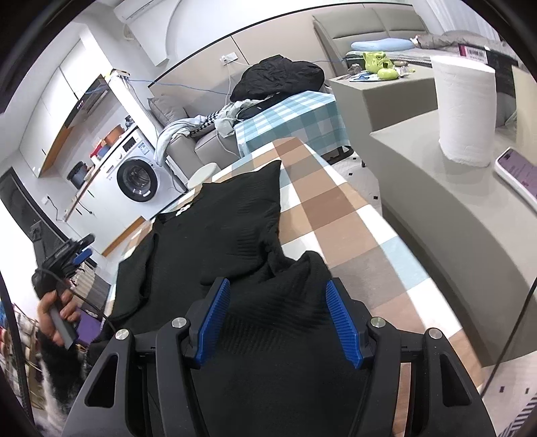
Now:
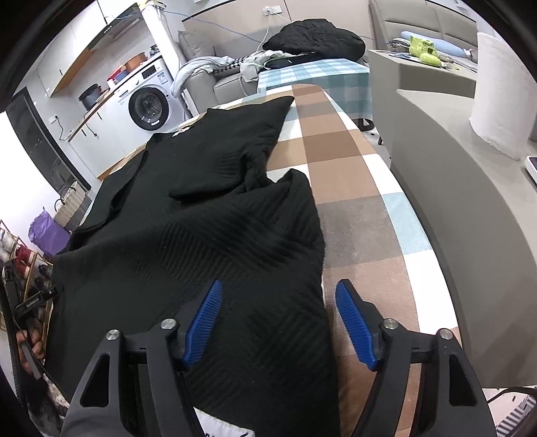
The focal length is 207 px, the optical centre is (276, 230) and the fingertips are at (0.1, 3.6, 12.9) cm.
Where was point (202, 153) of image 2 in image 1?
[215, 235]
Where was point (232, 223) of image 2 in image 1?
[271, 304]
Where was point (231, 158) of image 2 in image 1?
[247, 241]
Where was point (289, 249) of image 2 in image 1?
[322, 314]
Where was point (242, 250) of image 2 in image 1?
[285, 322]
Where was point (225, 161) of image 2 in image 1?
[242, 244]
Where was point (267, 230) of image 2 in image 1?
[301, 304]
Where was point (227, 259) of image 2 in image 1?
[273, 331]
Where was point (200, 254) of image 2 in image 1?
[249, 332]
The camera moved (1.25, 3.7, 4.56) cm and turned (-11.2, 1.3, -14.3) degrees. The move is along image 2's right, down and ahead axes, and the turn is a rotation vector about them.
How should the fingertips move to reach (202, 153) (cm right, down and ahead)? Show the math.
In image 1: (215, 235)
Lens distortion: too large to triangulate
Estimated depth ≈ 30.0 cm
Right of the camera ≈ -11.8 cm
Down from the camera ≈ -12.3 cm
From the fingertips = (right, down, depth) - fingertips = (-11.8, -12.3, 30.0) - (0.1, 3.6, 12.9) = (-11.9, -15.9, 17.1) cm
Between the fingers? no
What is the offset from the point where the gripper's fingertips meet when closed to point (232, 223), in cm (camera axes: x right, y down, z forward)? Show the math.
In image 1: (271, 304)
Lens distortion: too large to triangulate
Estimated depth ≈ 17.7 cm
Right of the camera = (x - centre x) · depth / focal length = (232 - 276) · 17.7 / 207 = -3.8 cm
Down from the camera = (y - centre y) · depth / focal length = (223 - 230) · 17.7 / 207 = -0.6 cm
From the fingertips = (right, down, depth) - fingertips = (-3.8, -0.6, 17.7) - (0.1, 3.6, 12.9) = (-3.9, -4.2, 4.8) cm
Between the fingers? no
